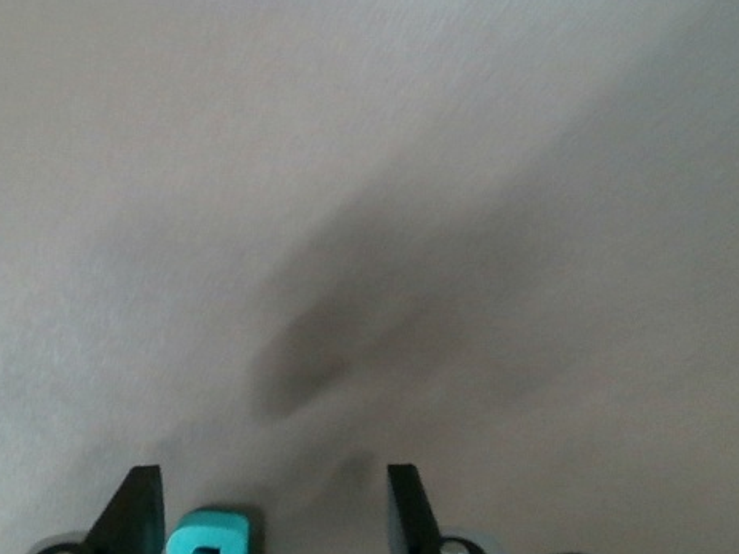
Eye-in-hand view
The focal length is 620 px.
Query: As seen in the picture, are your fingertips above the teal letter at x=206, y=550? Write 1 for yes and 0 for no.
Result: 1
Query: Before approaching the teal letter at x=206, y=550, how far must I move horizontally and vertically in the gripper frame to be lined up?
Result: left 2.4 cm and down 3.8 cm
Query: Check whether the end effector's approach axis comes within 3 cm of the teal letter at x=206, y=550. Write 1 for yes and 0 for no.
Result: 0
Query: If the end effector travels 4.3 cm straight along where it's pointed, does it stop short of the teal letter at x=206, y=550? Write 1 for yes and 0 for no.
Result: 0
